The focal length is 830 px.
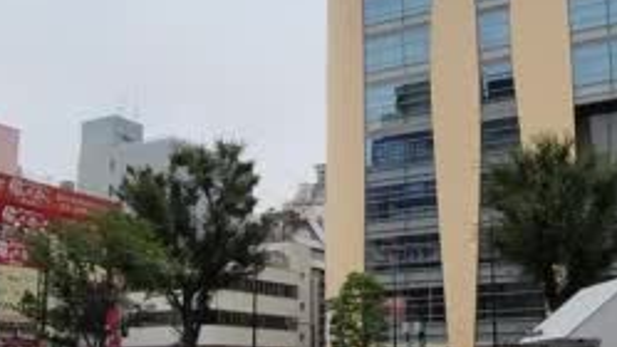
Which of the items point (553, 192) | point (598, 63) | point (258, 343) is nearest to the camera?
point (553, 192)

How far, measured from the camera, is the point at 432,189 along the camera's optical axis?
72272 millimetres

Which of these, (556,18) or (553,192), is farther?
(556,18)

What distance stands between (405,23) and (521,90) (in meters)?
13.9

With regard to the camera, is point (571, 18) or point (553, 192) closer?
point (553, 192)

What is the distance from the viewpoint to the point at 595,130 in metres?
67.2

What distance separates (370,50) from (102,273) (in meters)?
43.3

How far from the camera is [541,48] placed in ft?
223

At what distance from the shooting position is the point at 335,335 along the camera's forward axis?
6036 centimetres

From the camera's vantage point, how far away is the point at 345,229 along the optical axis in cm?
7608

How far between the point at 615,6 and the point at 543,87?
27.8 feet

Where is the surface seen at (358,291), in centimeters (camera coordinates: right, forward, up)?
(368, 5982, -855)

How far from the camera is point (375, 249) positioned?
74.4 meters

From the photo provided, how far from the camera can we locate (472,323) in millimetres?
65990

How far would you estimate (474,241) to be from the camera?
65175mm

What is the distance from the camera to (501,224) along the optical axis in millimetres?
48146

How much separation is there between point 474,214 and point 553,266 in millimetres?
21420

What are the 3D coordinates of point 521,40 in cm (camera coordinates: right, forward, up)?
(1787, 6902, 1102)

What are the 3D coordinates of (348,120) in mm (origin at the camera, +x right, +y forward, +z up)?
(3876, 78050, 4860)

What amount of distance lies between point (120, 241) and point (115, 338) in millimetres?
9796

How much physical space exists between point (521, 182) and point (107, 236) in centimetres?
2296

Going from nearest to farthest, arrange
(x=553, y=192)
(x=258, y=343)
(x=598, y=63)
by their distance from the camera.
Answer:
1. (x=553, y=192)
2. (x=598, y=63)
3. (x=258, y=343)
